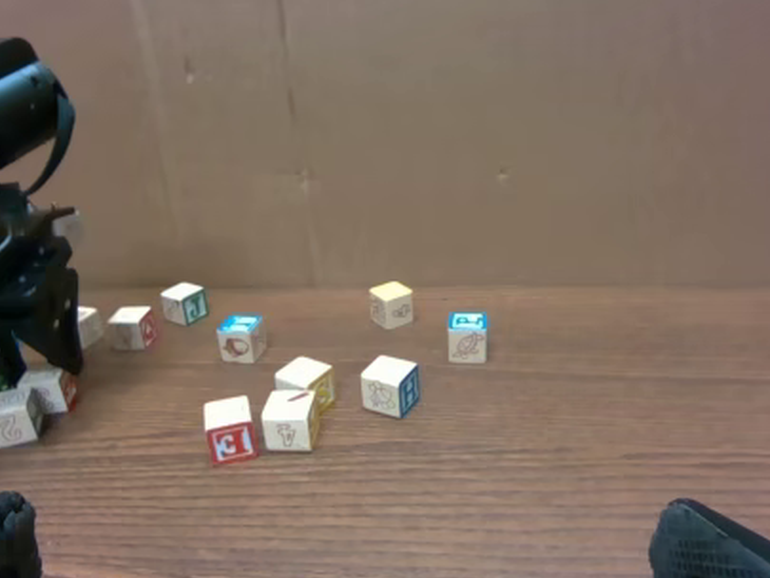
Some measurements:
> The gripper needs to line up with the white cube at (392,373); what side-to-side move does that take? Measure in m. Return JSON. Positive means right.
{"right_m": 0.021}
